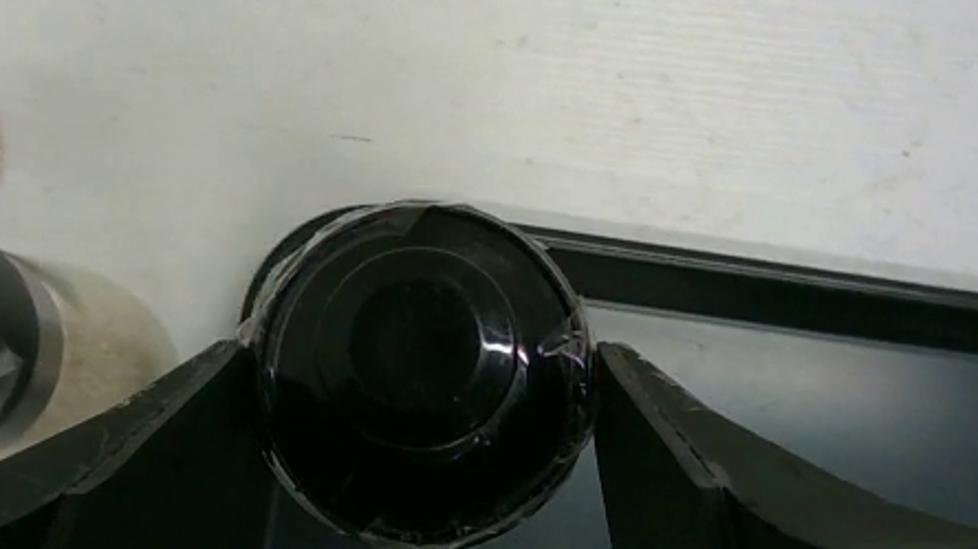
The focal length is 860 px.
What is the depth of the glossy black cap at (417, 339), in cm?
13.9
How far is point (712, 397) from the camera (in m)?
0.276
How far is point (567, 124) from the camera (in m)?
0.293
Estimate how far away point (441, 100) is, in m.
0.291
